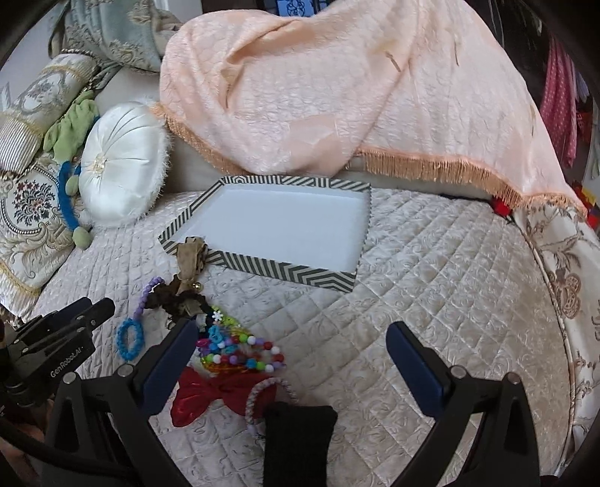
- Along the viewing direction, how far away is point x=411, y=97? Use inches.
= 12.0
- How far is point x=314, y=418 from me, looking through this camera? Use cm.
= 14.6
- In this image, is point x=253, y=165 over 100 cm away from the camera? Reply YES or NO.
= NO
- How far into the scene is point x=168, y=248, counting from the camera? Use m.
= 0.362
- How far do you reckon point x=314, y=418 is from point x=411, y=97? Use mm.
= 496
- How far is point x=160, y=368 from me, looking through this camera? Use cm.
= 7.0
